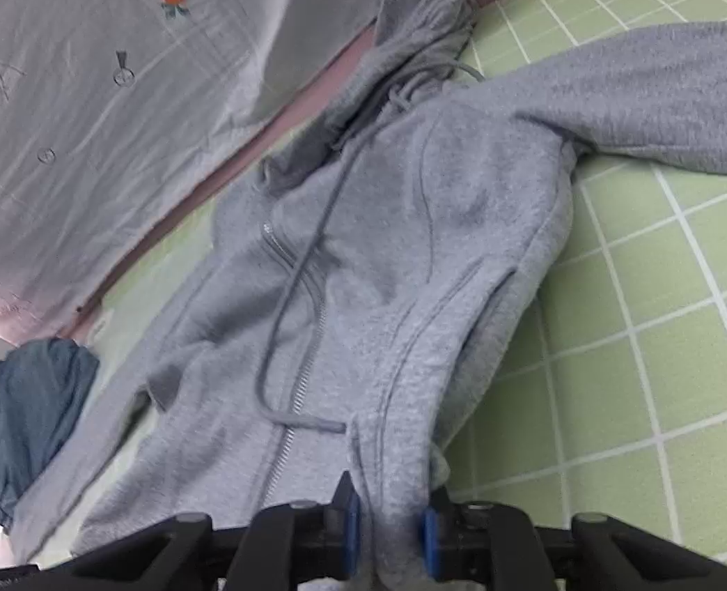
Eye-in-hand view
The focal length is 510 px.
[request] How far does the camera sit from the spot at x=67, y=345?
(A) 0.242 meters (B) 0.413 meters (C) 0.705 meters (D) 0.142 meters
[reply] (C)
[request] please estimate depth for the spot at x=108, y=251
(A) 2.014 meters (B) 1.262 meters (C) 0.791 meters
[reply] (C)
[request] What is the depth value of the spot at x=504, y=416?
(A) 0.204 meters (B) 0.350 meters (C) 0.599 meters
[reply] (A)
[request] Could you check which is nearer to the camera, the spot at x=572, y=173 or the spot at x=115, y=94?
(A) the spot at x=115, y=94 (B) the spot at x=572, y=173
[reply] (B)
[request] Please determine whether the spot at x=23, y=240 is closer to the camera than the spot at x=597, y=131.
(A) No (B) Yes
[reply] (A)
